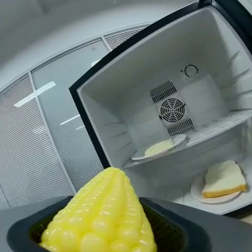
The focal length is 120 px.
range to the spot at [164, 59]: 33.2 centimeters
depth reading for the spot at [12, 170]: 106.5 centimeters
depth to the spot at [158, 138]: 43.5 centimeters
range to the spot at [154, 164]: 44.4 centimeters
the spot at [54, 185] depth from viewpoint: 112.1 centimeters
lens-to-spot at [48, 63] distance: 134.7 centimeters
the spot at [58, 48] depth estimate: 138.7 centimeters
